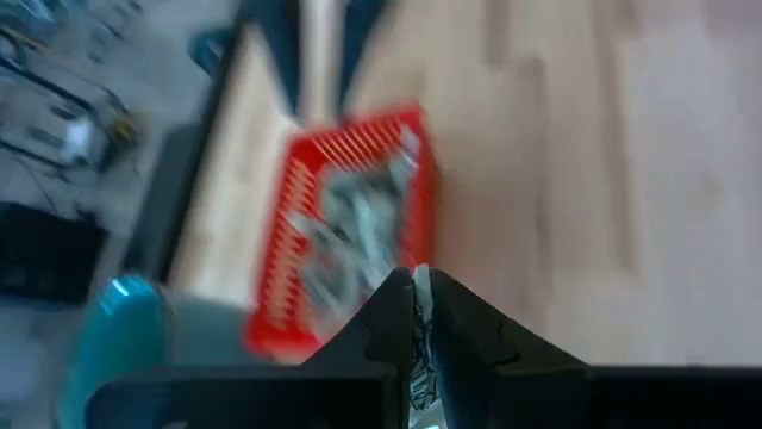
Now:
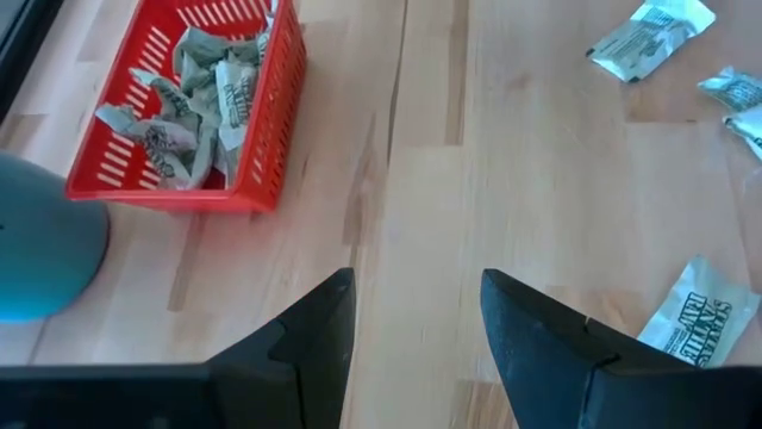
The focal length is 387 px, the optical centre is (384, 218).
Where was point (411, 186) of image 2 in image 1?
[581, 320]
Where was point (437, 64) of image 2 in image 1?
[589, 168]
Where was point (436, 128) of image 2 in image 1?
[601, 247]
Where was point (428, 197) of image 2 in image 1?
[604, 334]
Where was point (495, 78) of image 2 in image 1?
[669, 181]
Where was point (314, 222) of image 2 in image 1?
hidden
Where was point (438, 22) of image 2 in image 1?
[582, 116]
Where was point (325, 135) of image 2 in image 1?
[471, 256]
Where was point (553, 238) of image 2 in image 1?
out of view
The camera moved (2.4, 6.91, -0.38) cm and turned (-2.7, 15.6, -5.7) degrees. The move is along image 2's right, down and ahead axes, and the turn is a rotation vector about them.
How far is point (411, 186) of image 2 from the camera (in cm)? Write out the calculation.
In image 1: (581, 320)
Lens distortion: small
Without the rotation = (581, 320) rotated by (2.7, -15.6, 5.7) degrees = (452, 305)
Disparity in y = 305 - 186 = 119 px
Pixels from centre = 305 - 218 = 87 px
Depth = (focal length * move down - pixels from centre * move ahead) / disparity = (387 * 6.91 - 87 * (-0.38)) / 119 = (2674.17 - (-33.06)) / 119 = 2707.23 / 119 = 22.7 cm
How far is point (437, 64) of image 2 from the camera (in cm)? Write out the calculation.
In image 1: (589, 168)
Lens distortion: small
Without the rotation = (589, 168) rotated by (2.7, -15.6, 5.7) degrees = (474, 169)
Disparity in y = 169 - 64 = 105 px
Pixels from centre = 169 - 218 = -49 px
Depth = (focal length * move down - pixels from centre * move ahead) / disparity = (387 * 6.91 - (-49) * (-0.38)) / 105 = (2674.17 - 18.62) / 105 = 2655.55 / 105 = 25.3 cm
